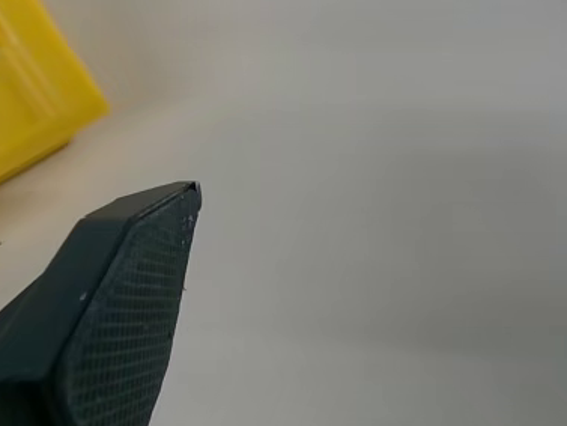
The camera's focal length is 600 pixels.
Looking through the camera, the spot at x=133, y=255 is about 0.076 m away.
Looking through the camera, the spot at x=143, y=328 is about 0.079 m away.
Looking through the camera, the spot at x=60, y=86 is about 0.199 m away.
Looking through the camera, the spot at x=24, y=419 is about 0.062 m away.
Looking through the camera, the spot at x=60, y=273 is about 0.071 m away.
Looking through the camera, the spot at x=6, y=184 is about 0.222 m away.
